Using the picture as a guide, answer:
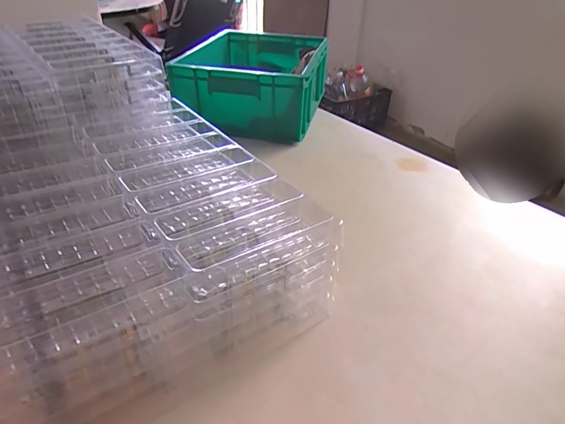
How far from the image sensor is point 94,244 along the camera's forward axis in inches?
16.55

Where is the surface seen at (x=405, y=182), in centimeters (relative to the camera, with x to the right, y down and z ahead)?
(23.9, -5.8, 79.8)

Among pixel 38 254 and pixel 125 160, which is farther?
pixel 125 160

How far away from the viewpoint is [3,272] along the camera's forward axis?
375mm

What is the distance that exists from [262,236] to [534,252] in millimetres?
440

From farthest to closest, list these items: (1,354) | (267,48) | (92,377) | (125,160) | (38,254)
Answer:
(267,48)
(125,160)
(38,254)
(92,377)
(1,354)

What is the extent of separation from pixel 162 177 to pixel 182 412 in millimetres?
296

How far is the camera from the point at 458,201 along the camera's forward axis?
75.5 centimetres

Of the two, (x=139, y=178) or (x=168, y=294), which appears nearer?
(x=168, y=294)

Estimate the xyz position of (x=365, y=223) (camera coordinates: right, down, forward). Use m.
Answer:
(0.133, 0.018, 0.654)

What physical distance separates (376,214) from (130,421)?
46.8 cm

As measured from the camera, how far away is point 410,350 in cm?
46.5

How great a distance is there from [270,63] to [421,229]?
81.8cm

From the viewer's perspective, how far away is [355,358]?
0.451 metres

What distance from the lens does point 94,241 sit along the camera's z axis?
1.379ft

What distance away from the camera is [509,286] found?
1.830ft

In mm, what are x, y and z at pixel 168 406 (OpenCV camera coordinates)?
(-109, 187, 394)

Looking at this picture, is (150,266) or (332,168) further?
(332,168)

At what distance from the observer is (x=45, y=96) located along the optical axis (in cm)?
60.8

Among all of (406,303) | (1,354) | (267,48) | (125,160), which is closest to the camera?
(1,354)

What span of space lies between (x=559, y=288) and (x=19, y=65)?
0.857 m

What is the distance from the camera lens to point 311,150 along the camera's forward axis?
0.883 metres

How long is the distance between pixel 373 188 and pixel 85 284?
53.6 cm
